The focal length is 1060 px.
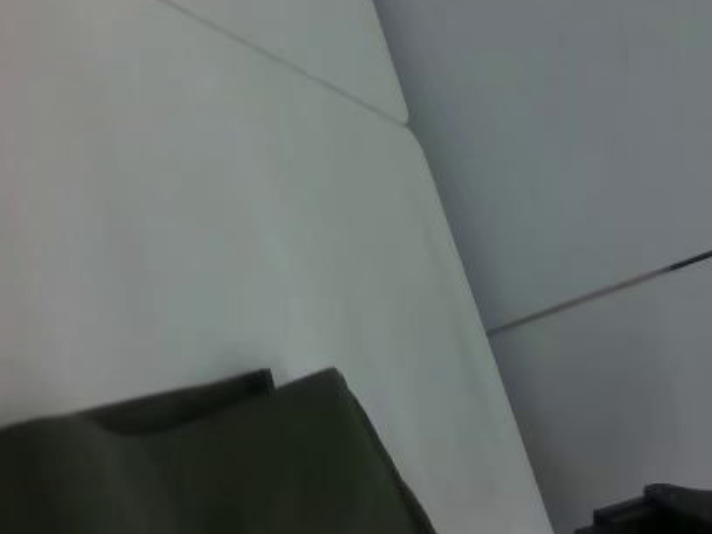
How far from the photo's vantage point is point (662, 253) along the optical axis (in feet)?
2.95

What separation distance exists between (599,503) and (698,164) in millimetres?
295

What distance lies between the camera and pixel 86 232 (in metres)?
0.46

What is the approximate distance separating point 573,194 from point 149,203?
0.51 metres

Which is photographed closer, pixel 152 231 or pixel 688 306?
pixel 152 231

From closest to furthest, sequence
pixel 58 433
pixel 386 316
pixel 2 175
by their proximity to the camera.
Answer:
pixel 58 433, pixel 2 175, pixel 386 316

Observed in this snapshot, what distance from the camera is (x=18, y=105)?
44.8 cm

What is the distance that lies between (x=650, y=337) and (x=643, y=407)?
59 mm

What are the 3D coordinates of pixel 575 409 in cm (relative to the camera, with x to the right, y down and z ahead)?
(18.8, 12.2, 92.4)

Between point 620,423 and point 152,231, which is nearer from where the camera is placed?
point 152,231

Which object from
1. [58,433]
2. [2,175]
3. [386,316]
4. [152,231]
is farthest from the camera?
[386,316]

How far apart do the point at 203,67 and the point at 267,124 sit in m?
0.07

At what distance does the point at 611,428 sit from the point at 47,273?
0.61 m

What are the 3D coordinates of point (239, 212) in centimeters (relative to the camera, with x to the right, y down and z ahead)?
(-6.5, -3.1, 58.9)

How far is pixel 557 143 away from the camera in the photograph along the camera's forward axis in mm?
939

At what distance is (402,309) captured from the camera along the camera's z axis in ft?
2.54

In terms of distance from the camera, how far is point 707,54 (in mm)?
889

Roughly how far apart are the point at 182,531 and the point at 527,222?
0.60 meters

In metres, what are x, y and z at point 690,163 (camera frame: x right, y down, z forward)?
(0.276, -0.086, 0.893)

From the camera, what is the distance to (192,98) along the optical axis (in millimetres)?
590

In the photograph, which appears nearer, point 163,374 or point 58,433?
point 58,433

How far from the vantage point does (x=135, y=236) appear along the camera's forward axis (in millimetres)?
491

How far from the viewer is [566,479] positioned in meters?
0.93
